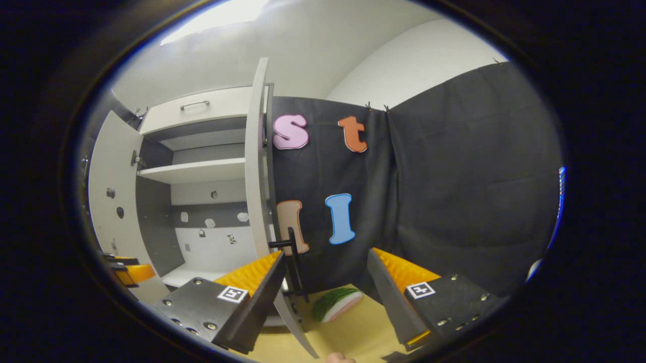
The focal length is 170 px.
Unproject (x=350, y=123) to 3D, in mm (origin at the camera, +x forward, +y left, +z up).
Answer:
(1004, -178, 468)

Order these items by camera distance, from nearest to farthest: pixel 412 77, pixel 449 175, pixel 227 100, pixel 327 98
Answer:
pixel 227 100 < pixel 449 175 < pixel 412 77 < pixel 327 98

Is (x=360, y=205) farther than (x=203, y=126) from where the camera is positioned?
Yes

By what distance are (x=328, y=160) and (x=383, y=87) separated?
3.460ft

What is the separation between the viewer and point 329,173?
2.961 ft

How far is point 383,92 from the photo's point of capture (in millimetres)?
1189

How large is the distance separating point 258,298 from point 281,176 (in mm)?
783

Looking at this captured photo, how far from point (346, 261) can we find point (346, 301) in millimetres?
311

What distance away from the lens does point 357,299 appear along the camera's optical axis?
2.019 feet

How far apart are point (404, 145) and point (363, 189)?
1.454ft

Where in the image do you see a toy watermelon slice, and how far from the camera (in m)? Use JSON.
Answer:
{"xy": [335, 303], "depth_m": 0.578}

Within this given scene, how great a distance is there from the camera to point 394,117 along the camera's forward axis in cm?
102.9

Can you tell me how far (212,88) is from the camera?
391 mm

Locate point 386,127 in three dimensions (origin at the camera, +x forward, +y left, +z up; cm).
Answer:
(107.3, -46.5, 49.0)

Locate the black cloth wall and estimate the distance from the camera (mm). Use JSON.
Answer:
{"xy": [454, 191], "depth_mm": 644}

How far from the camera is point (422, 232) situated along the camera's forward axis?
2.636 ft

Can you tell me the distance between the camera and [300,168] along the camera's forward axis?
0.86 metres

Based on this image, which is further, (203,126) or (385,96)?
(385,96)

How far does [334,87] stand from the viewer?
197.7cm
